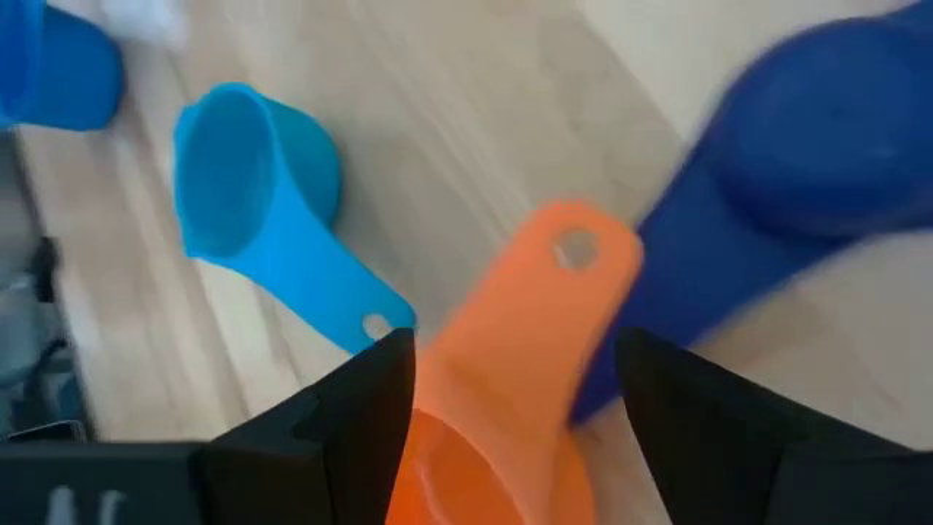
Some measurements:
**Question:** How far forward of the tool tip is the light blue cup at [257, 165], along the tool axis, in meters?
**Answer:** 0.127 meters

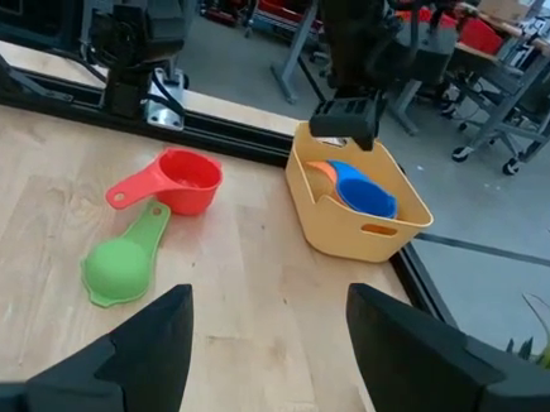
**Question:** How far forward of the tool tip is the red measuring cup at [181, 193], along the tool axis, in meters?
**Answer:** 0.323 meters

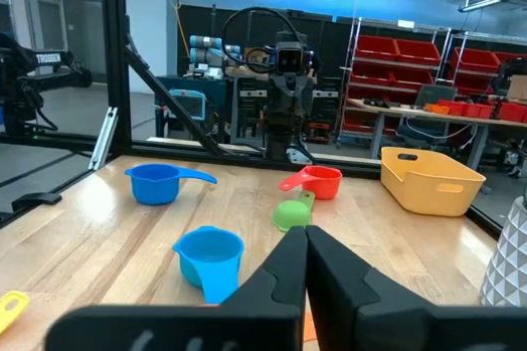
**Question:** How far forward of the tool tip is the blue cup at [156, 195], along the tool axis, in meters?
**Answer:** 0.375 meters

